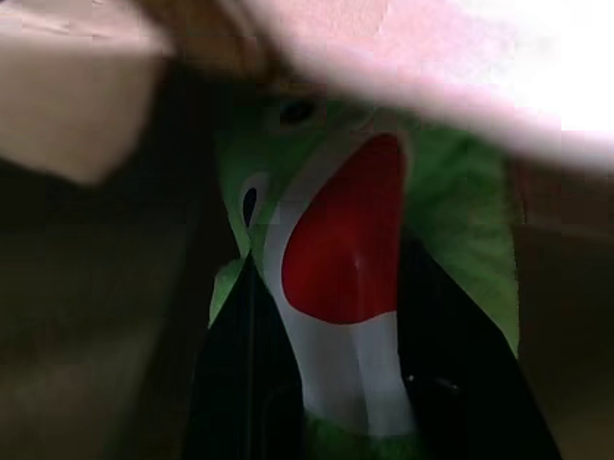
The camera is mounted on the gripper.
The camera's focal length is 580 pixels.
* **camera depth of the point at [346, 457] (m):** 0.07
* **the green plush toy at [362, 229] distance to camera (m):** 0.07
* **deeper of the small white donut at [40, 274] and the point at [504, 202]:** Can't see any small white donut
